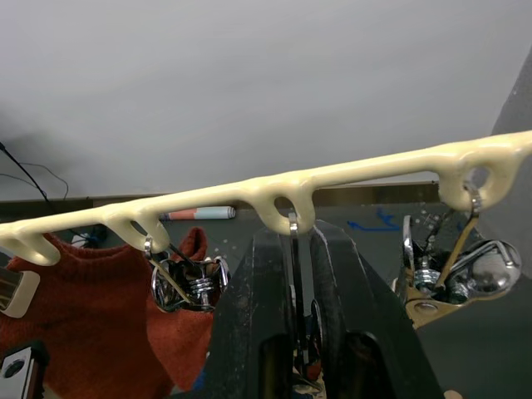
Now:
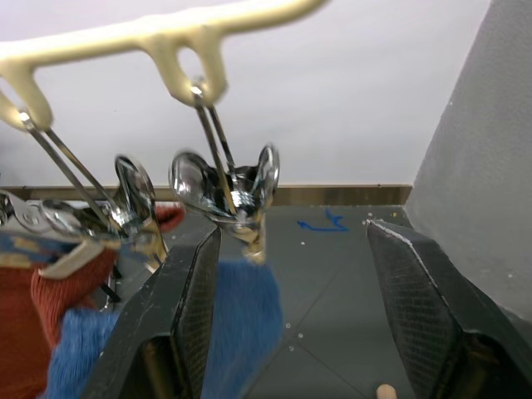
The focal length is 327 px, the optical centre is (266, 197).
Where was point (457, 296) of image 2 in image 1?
on the gripper
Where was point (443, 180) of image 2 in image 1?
hidden
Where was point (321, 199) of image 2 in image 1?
[369, 198]
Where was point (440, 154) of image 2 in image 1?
hidden
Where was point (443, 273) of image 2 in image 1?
on the gripper
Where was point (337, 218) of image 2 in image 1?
[389, 217]
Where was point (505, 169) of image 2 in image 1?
out of view
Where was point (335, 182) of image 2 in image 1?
[385, 180]
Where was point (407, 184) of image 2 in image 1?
hidden
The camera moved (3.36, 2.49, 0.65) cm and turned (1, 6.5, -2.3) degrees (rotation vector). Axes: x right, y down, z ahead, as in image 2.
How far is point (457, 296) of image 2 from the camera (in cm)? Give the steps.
Match in image 1: it moves with the camera, so can't triangulate
Depth by eye ≈ 6.4 cm
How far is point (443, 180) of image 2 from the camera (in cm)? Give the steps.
Match in image 1: hidden, so can't triangulate
Depth by eye ≈ 85.0 cm
